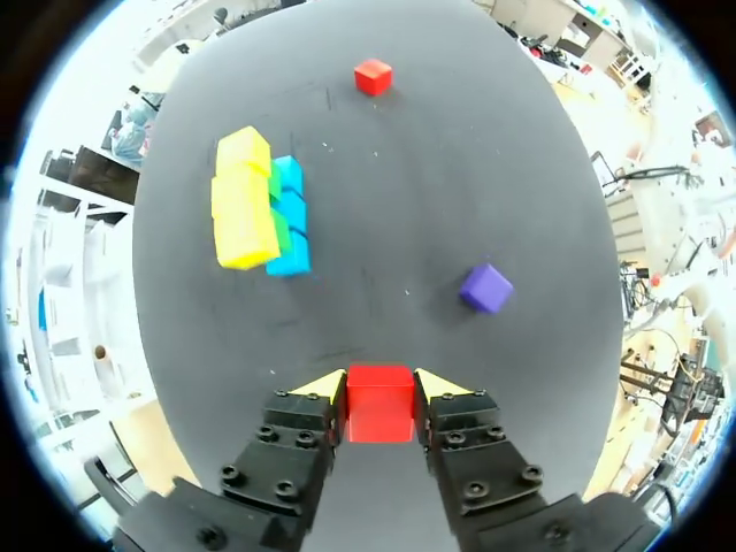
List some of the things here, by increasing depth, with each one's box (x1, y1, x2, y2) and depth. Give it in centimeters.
1. yellow cube: [214, 212, 281, 269], 12.3 cm
2. yellow cube: [212, 167, 270, 218], 12.5 cm
3. yellow cube: [216, 126, 271, 177], 12.5 cm
4. green cube: [268, 161, 282, 201], 16.7 cm
5. green cube: [271, 208, 291, 256], 16.9 cm
6. purple cube: [460, 263, 513, 314], 17.8 cm
7. blue cube: [274, 155, 304, 197], 18.4 cm
8. blue cube: [271, 190, 307, 236], 18.5 cm
9. blue cube: [266, 231, 310, 277], 18.6 cm

